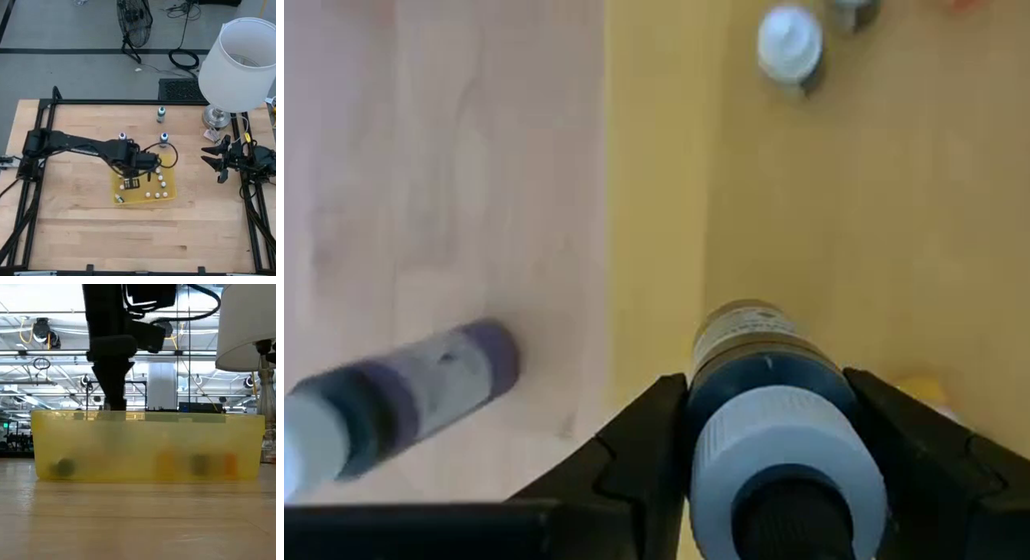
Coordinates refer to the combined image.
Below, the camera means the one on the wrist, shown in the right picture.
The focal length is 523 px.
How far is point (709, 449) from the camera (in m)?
0.074
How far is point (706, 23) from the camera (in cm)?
17.5
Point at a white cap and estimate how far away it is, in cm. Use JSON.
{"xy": [788, 39], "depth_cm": 13.5}
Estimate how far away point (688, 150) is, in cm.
18.5
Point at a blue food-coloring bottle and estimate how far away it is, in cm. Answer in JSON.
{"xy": [766, 401], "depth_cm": 7.7}
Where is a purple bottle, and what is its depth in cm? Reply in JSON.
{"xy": [384, 401], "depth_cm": 15.5}
